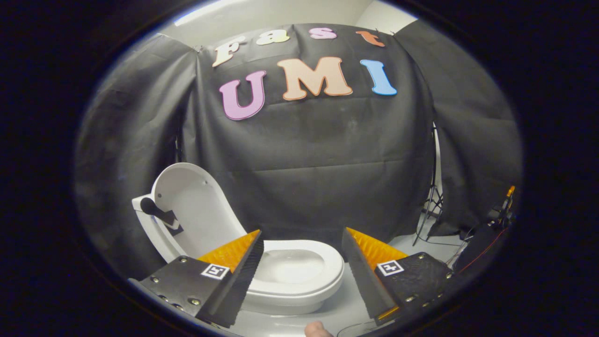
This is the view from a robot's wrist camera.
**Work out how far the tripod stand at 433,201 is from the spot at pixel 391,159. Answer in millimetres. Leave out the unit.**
573

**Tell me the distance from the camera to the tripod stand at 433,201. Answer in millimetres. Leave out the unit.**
790

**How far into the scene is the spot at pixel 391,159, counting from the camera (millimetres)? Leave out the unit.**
693

